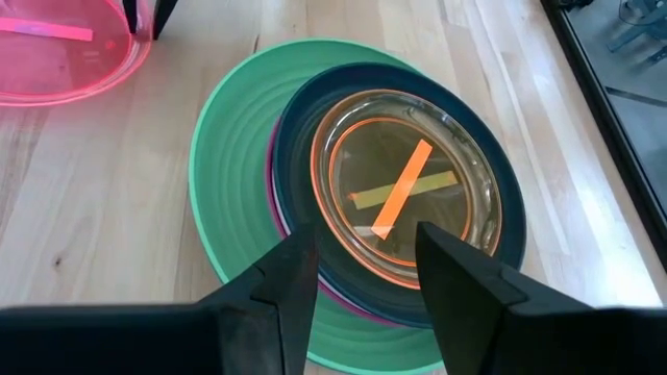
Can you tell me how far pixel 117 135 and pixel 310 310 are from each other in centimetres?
22.5

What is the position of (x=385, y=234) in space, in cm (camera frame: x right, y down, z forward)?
(3.3, 3.1, 22.2)

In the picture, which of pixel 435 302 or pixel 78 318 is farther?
pixel 435 302

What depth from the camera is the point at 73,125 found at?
9.18 inches

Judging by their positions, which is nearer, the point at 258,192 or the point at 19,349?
the point at 19,349

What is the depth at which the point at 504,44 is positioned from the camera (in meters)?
0.49

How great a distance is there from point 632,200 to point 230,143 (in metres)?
0.51

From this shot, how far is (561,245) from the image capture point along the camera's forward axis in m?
0.35

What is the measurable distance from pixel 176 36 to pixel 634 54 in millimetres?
4073

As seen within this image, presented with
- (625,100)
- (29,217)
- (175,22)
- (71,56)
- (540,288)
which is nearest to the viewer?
(540,288)

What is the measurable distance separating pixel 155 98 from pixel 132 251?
123 millimetres

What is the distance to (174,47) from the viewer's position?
11.42 inches

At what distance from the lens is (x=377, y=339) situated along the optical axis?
0.707 ft

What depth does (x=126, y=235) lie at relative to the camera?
0.707 feet

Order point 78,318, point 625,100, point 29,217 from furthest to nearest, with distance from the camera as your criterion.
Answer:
point 625,100, point 29,217, point 78,318

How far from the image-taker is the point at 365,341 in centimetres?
21.1

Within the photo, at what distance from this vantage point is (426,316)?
0.634ft

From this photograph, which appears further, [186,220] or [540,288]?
[186,220]

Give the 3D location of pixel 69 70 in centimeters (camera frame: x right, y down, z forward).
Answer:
(-19.8, -8.8, 24.9)

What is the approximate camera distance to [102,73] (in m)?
0.26

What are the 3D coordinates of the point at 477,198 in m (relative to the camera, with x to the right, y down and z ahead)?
(0.110, 0.008, 0.257)

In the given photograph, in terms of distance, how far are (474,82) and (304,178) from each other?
1.023 ft

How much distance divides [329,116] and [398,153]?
0.06 meters
